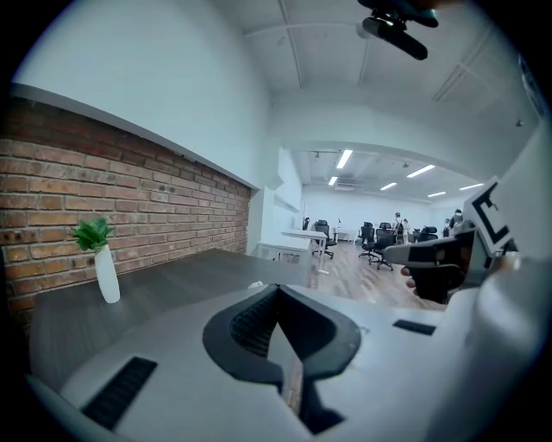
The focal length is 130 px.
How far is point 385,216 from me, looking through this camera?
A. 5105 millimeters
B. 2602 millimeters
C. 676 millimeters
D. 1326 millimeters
A.

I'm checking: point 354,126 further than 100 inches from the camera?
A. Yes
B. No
B.

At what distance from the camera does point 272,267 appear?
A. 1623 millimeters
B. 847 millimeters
B.

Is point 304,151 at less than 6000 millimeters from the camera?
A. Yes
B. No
A.

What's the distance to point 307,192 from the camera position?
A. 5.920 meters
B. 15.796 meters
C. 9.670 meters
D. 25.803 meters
A.

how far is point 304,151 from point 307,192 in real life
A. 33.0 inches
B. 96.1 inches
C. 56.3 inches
B.

